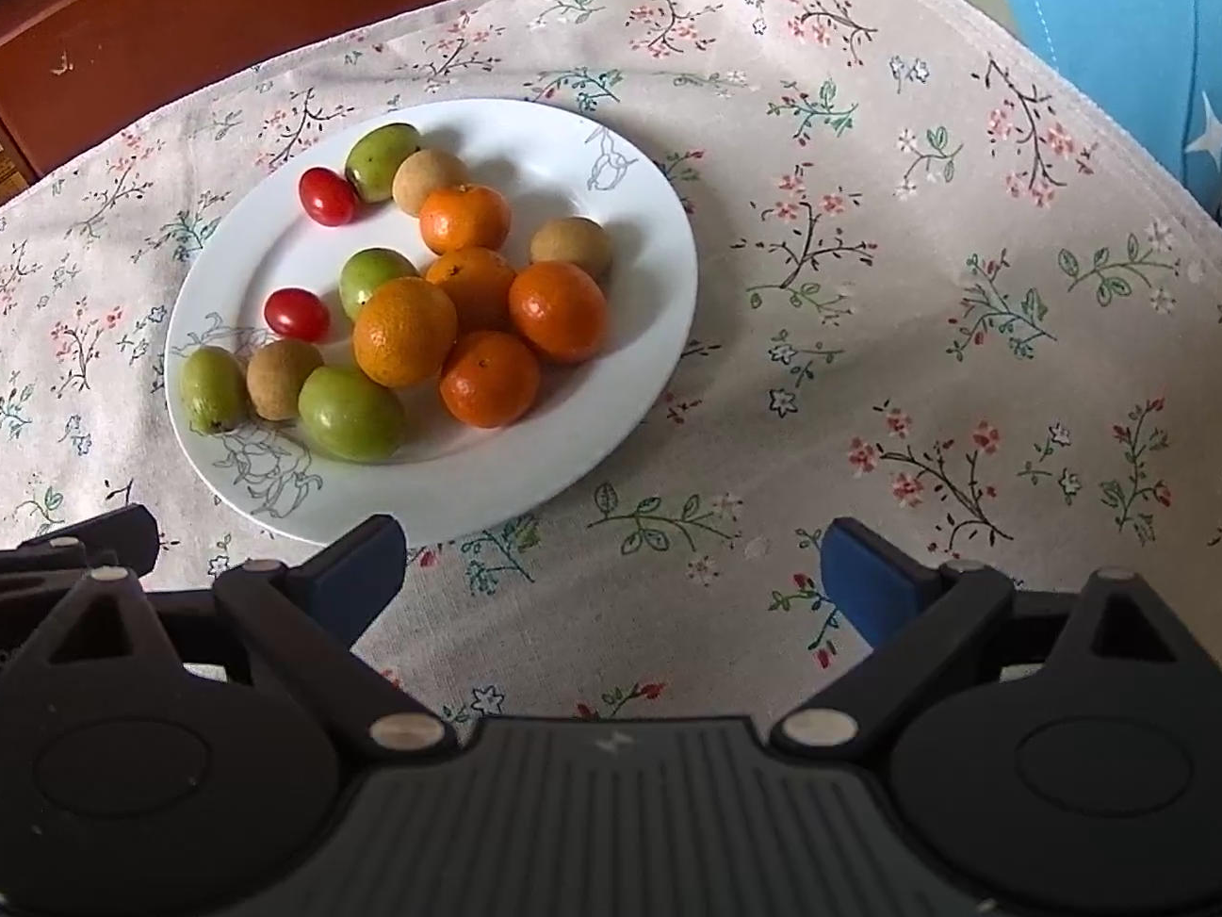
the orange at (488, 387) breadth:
0.029m
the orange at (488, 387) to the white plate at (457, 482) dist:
0.030m
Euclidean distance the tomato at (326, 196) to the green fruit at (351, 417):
0.113m
